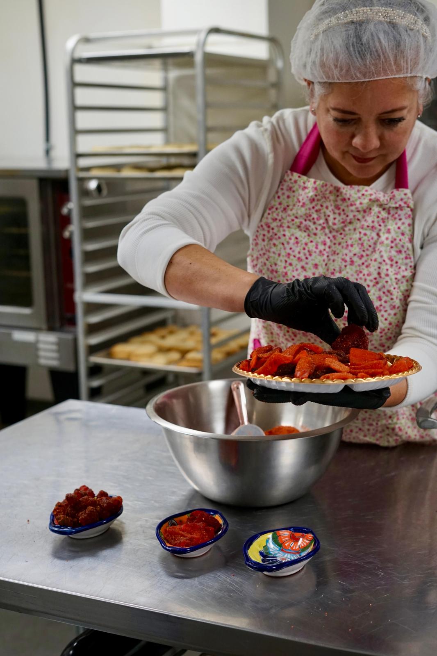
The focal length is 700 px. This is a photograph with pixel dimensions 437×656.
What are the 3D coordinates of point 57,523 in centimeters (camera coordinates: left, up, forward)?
(26, -32, 114)

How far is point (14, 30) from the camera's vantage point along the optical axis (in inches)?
148

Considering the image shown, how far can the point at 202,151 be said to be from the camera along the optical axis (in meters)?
2.68

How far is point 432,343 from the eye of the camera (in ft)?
4.65

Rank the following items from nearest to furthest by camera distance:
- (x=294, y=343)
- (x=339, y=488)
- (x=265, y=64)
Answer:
(x=339, y=488), (x=294, y=343), (x=265, y=64)

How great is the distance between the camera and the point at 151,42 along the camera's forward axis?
335 centimetres

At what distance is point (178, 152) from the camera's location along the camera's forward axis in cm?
272

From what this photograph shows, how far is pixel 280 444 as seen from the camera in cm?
113

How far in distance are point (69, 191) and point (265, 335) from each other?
1.68 metres

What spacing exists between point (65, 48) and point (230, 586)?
10.4ft

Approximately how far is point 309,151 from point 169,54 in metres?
1.34

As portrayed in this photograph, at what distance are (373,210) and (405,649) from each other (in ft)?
3.06

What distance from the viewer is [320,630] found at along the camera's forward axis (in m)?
0.91

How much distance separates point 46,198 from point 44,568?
2206mm

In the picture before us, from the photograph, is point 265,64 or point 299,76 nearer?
point 299,76

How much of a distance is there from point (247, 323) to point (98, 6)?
5.83ft

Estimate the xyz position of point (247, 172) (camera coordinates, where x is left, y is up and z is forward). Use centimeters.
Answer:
(-7, 35, 156)

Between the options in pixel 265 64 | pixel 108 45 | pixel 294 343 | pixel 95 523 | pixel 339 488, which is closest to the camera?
pixel 95 523

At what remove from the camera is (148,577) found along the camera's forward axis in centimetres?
104

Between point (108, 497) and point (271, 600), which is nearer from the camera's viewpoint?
point (271, 600)

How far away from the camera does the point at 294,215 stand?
159 centimetres

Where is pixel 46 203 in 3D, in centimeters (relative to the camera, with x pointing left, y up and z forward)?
(74, 53, 302)

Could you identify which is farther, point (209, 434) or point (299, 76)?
point (299, 76)
